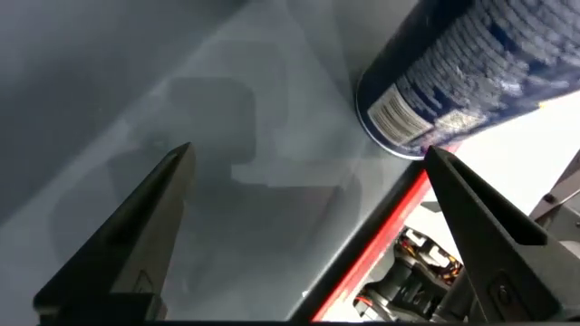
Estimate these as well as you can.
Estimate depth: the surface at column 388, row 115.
14.4 centimetres

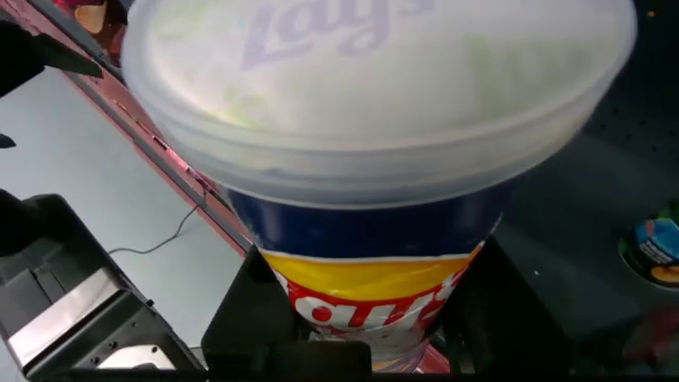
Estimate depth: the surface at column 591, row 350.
27.9 centimetres

